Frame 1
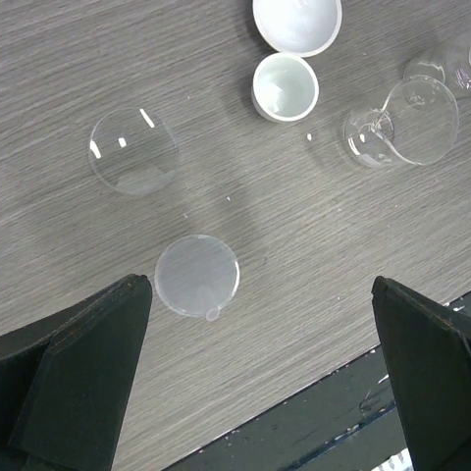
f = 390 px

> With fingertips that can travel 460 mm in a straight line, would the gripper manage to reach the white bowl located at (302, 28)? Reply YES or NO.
YES.
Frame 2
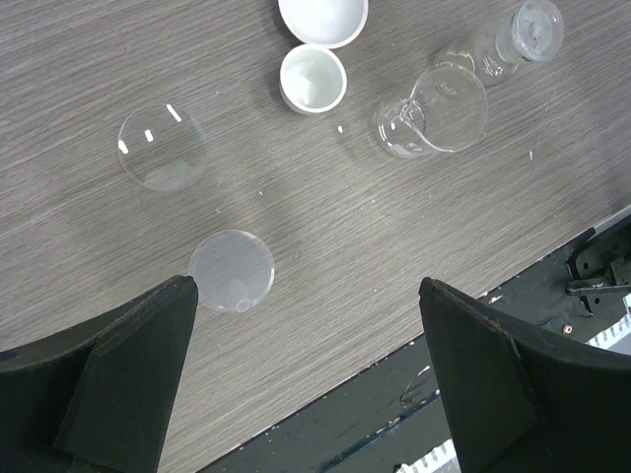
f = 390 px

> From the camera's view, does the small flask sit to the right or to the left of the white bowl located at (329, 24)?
Right.
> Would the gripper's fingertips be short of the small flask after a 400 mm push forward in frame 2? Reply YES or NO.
NO.
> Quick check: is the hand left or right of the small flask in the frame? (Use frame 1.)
Left.
